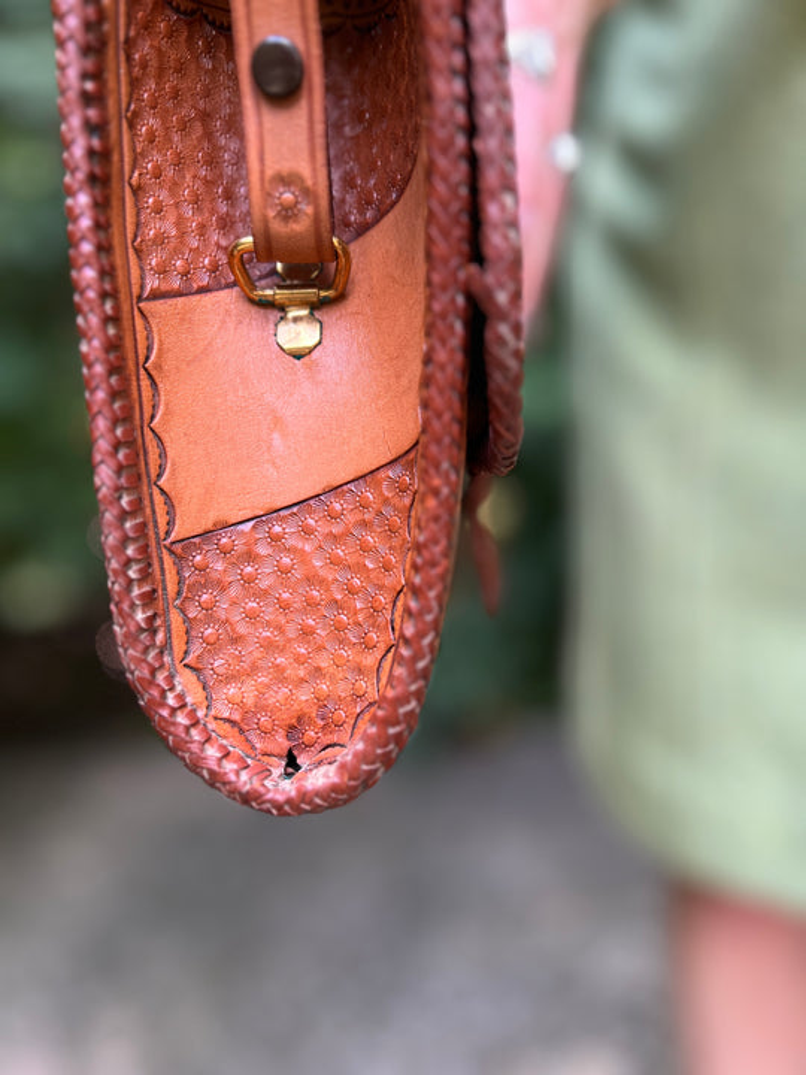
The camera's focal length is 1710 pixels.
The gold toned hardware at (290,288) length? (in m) It comes to about 0.026 meters.
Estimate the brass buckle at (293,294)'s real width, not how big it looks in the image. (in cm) Maybe 2.7 centimeters.
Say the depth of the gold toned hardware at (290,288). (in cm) Maybe 38.4 centimeters.
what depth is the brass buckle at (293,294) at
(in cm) It's about 38.3 centimeters away.
